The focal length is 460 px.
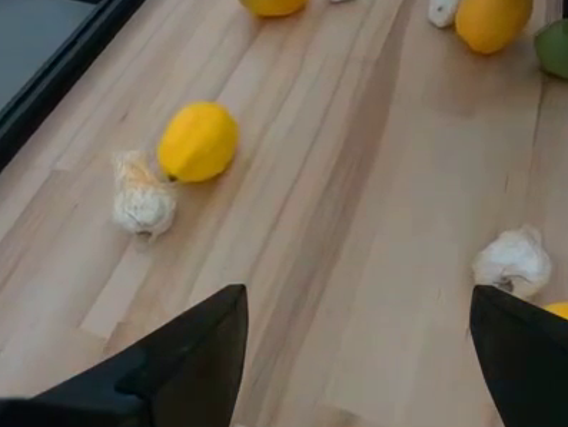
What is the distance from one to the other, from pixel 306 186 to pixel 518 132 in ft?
0.561

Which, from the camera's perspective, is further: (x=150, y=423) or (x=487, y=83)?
(x=487, y=83)

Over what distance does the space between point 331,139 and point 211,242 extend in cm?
12.2

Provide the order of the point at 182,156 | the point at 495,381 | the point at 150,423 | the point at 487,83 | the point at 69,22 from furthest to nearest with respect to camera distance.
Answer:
the point at 69,22
the point at 487,83
the point at 182,156
the point at 495,381
the point at 150,423

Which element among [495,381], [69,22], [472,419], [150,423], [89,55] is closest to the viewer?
[150,423]

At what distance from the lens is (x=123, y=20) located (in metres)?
0.462

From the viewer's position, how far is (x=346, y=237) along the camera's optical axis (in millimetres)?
317

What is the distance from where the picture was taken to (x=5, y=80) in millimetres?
1689

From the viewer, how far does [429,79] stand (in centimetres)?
38.6

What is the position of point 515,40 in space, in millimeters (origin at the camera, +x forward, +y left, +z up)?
(399, -206, 154)

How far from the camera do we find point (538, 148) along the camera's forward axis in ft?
1.106

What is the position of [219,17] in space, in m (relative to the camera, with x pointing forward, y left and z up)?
(0.456, 0.061, 0.187)

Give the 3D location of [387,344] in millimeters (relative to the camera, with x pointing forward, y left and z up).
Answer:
(275, -63, -80)

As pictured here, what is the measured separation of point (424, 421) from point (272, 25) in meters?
0.361

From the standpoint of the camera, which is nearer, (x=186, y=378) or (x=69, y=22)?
(x=186, y=378)

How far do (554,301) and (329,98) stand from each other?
0.750 feet

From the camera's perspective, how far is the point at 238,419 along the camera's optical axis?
263 millimetres

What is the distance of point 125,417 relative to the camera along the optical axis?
56mm

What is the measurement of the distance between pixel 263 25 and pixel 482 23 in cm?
19.6

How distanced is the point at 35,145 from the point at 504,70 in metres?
0.394

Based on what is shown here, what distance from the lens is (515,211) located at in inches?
12.27

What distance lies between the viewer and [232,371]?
0.093 meters

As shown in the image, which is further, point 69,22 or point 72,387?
point 69,22
